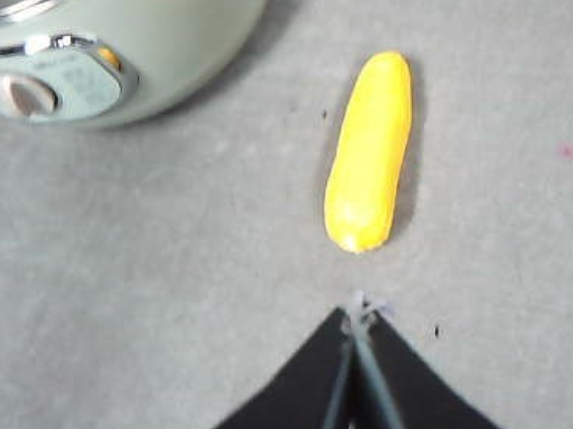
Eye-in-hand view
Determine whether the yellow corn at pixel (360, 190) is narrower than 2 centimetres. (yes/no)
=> no
